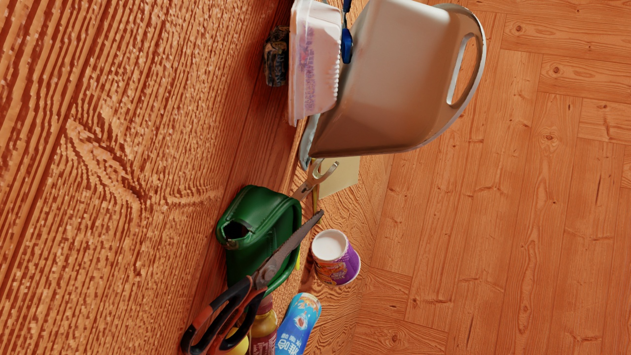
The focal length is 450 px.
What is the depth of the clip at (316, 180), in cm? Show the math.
Edge pixels: (298, 200), (337, 161)
Real span parallel to the image plane ~ 9.4 cm
Span in the image = sqrt((337 - 298)**2 + (200 - 161)**2) = 55 px
Distance = focal length * real span / span in the image = 450 * 9.4 / 55 = 76.9 cm
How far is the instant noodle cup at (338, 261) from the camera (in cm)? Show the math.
Edge pixels: (335, 229), (335, 286)
Real span parallel to the image plane ~ 12.8 cm
Span in the image = 286 - 229 = 57 px
Distance = focal length * real span / span in the image = 450 * 12.8 / 57 = 101.1 cm
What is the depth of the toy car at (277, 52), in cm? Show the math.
Edge pixels: (277, 25), (275, 86)
Real span parallel to the image plane ~ 7.2 cm
Span in the image = sqrt((277 - 275)**2 + (86 - 25)**2) = 61 px
Distance = focal length * real span / span in the image = 450 * 7.2 / 61 = 53.1 cm
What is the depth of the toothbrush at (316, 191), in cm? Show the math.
Edge pixels: (316, 168), (314, 215)
Real span parallel to the image plane ~ 9.4 cm
Span in the image = sqrt((316 - 314)**2 + (215 - 168)**2) = 47 px
Distance = focal length * real span / span in the image = 450 * 9.4 / 47 = 90.0 cm
